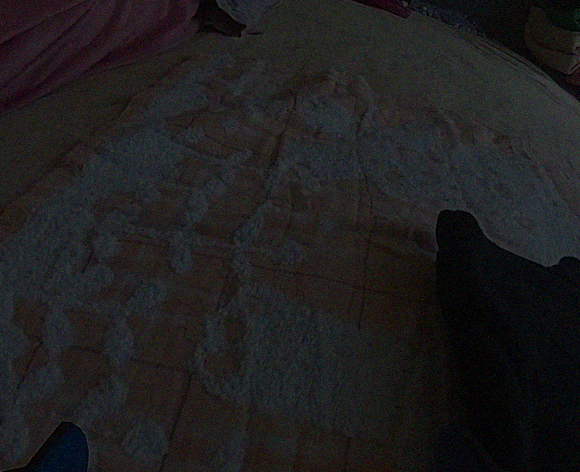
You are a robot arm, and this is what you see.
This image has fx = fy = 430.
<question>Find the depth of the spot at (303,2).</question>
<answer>1029 mm</answer>
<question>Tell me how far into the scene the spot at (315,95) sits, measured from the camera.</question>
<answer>433 mm</answer>
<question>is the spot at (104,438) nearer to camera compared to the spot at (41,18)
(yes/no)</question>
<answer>Yes</answer>
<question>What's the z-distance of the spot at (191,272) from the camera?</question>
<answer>233 mm</answer>
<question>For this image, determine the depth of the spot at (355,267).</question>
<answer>267 mm</answer>
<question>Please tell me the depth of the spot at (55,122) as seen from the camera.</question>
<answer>349 mm</answer>
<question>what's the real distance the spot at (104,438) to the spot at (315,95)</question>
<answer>376 mm</answer>
